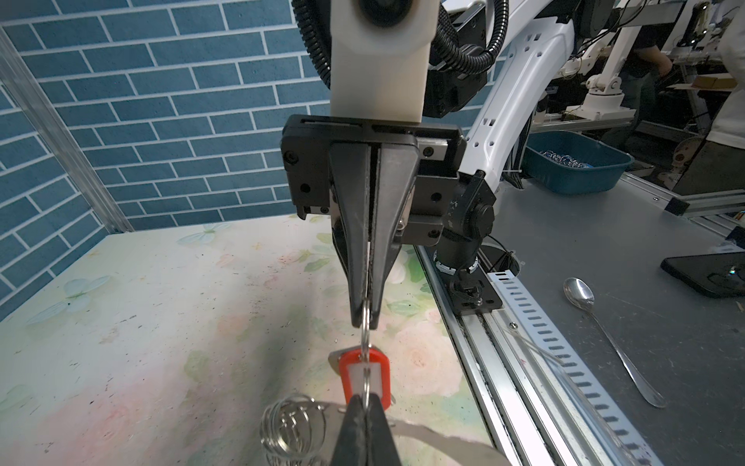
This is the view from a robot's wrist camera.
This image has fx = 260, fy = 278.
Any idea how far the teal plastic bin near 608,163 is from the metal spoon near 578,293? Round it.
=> 0.45 m
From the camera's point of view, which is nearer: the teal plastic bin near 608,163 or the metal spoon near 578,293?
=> The metal spoon
